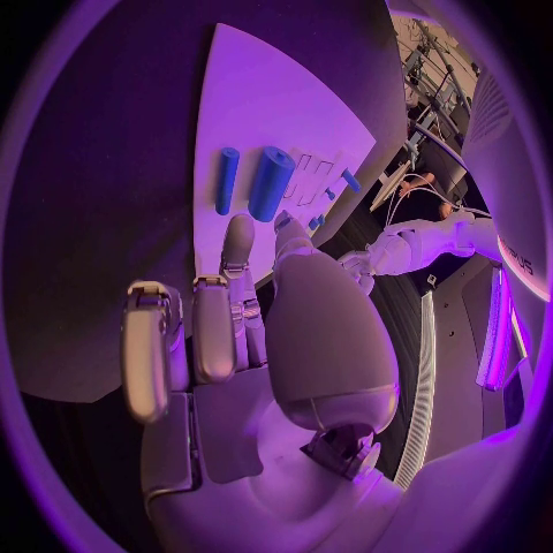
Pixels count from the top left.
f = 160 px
farther one between point <392, 283> and point <148, 228>:
point <392, 283>
the cylinder @ <272, 183> depth from viewpoint:
129 mm
point <310, 164> z distance from camera:
161 mm
excess range of point <315, 173> relative to point <269, 183>:
49 mm
point <226, 174> camera range:
101 mm
